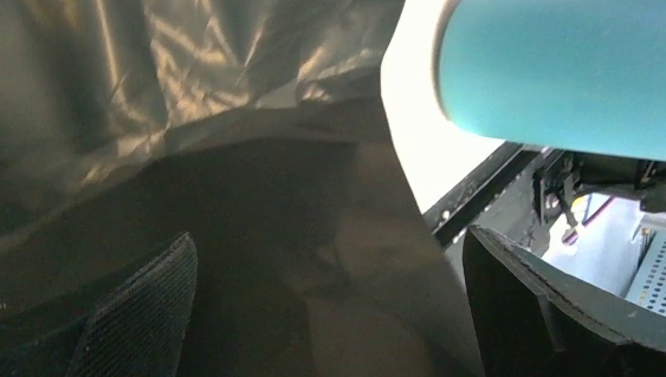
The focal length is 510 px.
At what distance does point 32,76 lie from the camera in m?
0.155

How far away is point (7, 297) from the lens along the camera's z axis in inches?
6.06

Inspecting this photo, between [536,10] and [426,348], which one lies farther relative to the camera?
[536,10]

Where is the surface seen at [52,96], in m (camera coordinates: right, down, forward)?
(-0.089, -0.029, 0.160)

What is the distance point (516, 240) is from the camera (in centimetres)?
45.4

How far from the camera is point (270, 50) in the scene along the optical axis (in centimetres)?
21.8

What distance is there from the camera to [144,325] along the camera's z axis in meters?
0.106

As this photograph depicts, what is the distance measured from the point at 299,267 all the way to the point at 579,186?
0.440 m

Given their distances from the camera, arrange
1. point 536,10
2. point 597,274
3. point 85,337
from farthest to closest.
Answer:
1. point 597,274
2. point 536,10
3. point 85,337

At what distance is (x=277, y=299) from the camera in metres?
0.147

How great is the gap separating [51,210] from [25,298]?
1.13 inches

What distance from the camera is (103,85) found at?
171 millimetres

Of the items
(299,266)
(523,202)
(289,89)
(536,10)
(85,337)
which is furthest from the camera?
(523,202)

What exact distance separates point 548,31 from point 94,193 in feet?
0.754

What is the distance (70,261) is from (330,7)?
15.5 centimetres

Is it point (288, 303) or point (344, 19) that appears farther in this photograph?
point (344, 19)

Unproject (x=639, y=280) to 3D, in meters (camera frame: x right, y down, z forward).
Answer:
(0.496, 0.149, 0.823)

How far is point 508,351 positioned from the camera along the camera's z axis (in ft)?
0.373

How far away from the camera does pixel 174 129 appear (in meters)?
0.194

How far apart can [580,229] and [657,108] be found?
373 mm

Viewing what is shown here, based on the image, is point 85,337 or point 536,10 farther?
point 536,10

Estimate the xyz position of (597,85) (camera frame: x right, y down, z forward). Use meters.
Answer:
(0.132, -0.051, 0.251)

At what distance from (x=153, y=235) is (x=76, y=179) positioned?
0.033 m
